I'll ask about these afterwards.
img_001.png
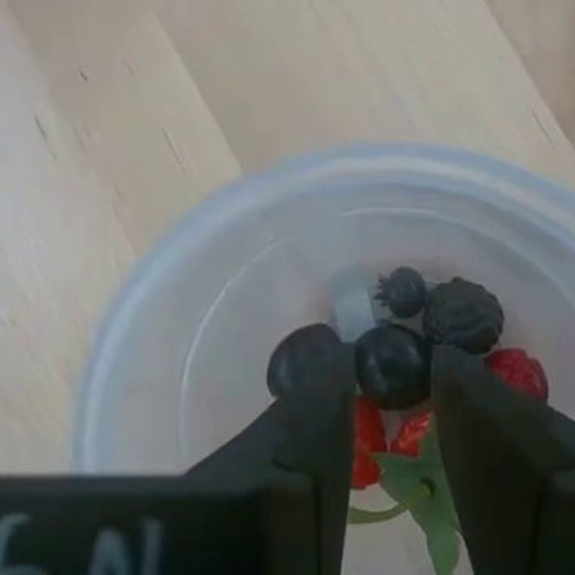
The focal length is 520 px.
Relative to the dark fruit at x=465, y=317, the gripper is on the left.
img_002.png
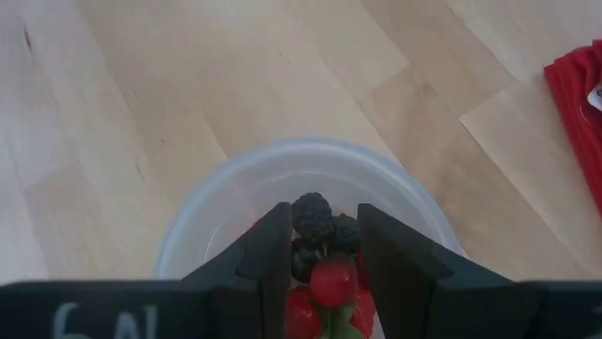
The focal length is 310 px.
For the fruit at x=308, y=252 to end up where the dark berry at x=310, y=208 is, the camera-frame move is 2 millimetres to the right, 22 millimetres up and 4 millimetres forward.
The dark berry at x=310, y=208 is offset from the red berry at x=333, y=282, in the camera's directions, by 10 millimetres to the left, 31 millimetres up and 22 millimetres forward.
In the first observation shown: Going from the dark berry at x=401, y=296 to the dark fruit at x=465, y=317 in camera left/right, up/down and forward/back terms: 16 millimetres to the right, 5 millimetres down and 8 millimetres back.
